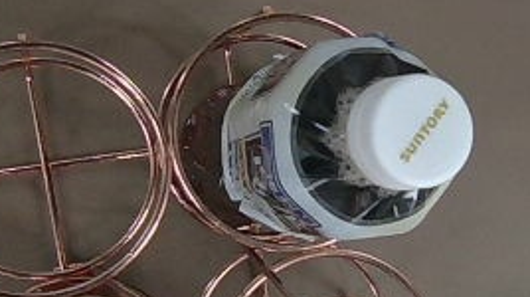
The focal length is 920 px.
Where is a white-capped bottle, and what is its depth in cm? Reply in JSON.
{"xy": [345, 141], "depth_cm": 28.5}
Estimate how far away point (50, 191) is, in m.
0.413
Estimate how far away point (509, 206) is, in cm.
48.5
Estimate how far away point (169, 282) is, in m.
0.432
